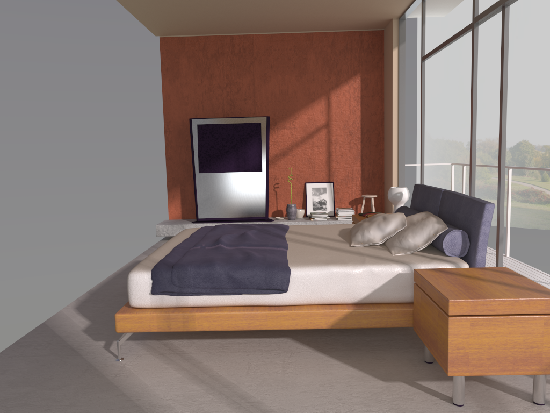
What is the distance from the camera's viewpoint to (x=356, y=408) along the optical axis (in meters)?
2.40

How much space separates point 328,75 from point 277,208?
2.25m

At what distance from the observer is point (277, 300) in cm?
305

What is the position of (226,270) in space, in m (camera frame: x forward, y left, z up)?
(3.01, 0.31, -0.40)

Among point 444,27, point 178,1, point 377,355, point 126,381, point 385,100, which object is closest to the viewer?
point 126,381

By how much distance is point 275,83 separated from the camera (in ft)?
24.5

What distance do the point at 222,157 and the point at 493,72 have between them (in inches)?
740

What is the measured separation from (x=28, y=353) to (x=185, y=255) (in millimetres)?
1224

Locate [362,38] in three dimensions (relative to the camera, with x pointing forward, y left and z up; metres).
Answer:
(7.38, -1.36, 2.59)

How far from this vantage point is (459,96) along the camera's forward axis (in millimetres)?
22763

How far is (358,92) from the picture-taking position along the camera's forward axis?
24.5 ft

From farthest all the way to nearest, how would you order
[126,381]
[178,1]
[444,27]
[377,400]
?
[444,27] > [178,1] > [126,381] > [377,400]

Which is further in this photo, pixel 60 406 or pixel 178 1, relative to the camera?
pixel 178 1

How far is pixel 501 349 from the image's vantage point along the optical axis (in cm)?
232

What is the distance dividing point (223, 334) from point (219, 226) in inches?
51.5

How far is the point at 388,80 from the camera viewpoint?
7133 mm

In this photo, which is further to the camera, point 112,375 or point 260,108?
point 260,108

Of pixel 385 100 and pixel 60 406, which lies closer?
pixel 60 406

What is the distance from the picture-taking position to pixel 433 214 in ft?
11.9

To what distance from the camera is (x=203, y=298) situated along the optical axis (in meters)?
3.06

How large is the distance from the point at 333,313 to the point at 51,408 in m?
1.66

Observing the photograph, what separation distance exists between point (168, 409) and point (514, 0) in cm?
363

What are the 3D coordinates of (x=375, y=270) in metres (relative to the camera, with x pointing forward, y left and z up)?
(3.03, -0.64, -0.41)
